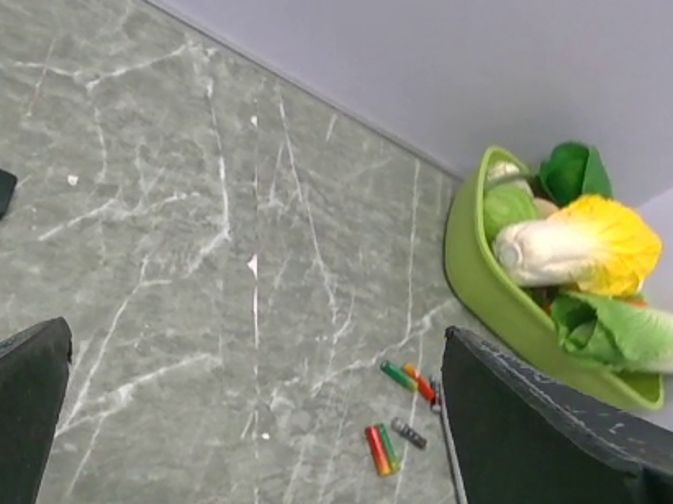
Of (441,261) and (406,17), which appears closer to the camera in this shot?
(406,17)

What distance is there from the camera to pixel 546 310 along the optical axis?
76.3 centimetres

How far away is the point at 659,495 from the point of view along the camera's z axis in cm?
6.8

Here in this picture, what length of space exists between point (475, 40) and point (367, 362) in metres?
0.424

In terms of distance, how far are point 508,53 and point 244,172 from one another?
38.2cm

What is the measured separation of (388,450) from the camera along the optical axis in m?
0.574

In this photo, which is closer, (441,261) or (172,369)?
(172,369)

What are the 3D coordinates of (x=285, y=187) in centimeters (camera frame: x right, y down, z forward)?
(-5.5, -6.9, 68.4)

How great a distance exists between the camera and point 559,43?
805mm

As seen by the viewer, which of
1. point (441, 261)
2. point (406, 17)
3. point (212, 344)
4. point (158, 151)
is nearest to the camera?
point (212, 344)

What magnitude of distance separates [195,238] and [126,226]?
0.066 m

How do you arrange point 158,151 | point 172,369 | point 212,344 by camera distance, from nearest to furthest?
point 172,369 → point 212,344 → point 158,151

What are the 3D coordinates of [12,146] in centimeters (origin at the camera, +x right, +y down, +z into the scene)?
(-25.4, -8.3, 48.1)

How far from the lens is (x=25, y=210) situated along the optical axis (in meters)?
0.462

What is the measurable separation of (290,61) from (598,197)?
0.414 meters

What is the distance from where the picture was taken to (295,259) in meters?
0.635

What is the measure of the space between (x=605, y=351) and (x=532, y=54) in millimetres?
368

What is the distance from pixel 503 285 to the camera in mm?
733

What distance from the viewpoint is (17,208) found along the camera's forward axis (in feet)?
1.500

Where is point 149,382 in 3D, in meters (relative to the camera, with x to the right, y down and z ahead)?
(-0.137, 0.096, 0.459)

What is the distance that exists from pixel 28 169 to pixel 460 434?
0.446 meters

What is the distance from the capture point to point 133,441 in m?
0.427
